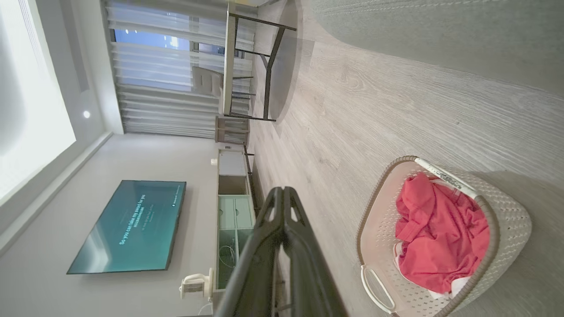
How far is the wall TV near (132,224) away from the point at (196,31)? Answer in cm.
298.6
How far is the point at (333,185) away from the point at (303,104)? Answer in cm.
58.1
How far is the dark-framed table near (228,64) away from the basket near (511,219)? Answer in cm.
164.4
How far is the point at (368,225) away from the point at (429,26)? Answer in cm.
42.7
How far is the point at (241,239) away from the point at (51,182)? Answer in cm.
272.7
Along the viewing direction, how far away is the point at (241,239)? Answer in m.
1.894
